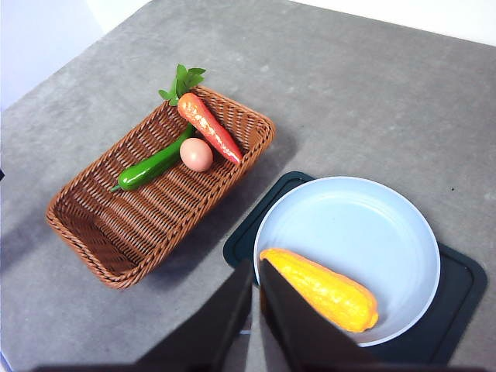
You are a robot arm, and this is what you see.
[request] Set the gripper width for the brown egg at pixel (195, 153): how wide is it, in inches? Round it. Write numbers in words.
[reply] two inches
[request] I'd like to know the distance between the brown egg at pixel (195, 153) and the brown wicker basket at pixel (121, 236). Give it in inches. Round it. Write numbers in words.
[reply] six inches
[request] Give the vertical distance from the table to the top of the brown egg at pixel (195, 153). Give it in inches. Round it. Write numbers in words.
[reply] two inches
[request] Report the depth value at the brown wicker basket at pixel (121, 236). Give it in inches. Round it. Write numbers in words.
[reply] nineteen inches
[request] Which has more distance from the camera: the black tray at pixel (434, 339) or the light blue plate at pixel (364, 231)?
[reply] the light blue plate
